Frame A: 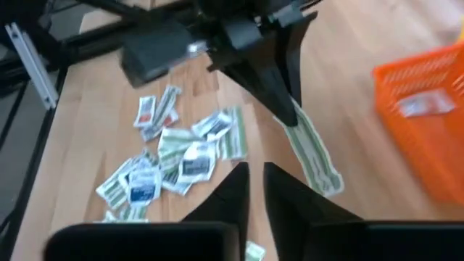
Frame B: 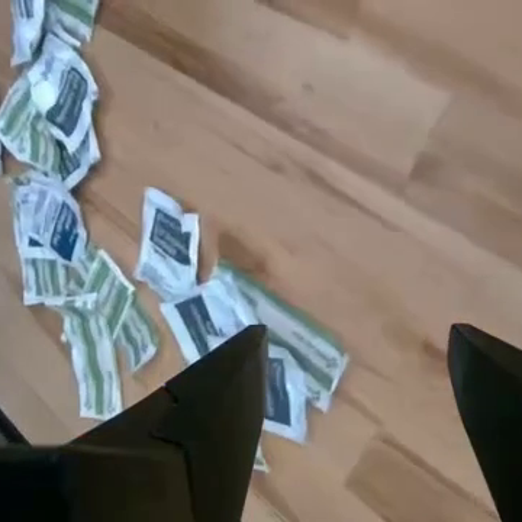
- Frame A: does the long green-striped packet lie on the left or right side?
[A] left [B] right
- [B] right
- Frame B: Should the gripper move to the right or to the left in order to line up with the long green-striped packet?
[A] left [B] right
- [A] left
